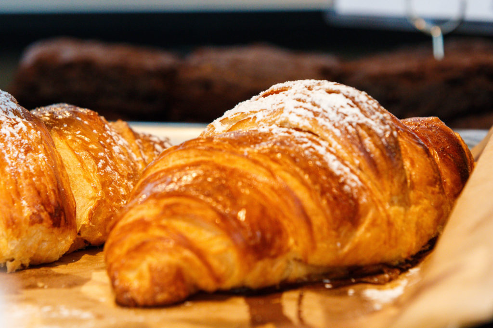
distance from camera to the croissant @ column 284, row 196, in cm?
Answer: I'd estimate 25.5cm.
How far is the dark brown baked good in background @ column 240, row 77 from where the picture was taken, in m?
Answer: The dark brown baked good in background @ column 240, row 77 sits about 0.501m away.
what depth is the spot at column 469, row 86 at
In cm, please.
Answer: It's roughly 47.0cm from the lens.
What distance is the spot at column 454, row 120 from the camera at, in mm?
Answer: 475mm from the camera.
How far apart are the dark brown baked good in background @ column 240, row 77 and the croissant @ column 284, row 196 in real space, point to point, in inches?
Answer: I'd say 10.0in.
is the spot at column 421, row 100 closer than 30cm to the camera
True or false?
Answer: False
